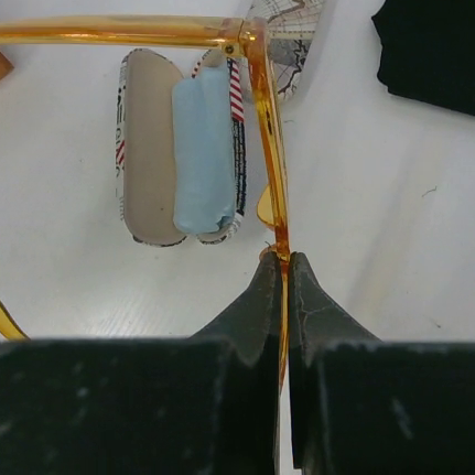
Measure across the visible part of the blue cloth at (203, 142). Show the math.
Physical size: about 13.7 cm
Edge pixels: (203, 67), (204, 233)
Size in pixels = sqrt((204 - 203)^2 + (233 - 67)^2) = 166 px
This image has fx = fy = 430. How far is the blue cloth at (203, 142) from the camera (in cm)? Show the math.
Depth = focal length * physical size / size in pixels = 430 * 13.7 / 166 = 35.5 cm
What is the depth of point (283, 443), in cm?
7.3
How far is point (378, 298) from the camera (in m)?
0.34
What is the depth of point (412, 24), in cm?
38.9
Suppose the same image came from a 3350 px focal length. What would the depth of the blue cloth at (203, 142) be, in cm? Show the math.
Depth = focal length * physical size / size in pixels = 3350 * 13.7 / 166 = 276.5 cm
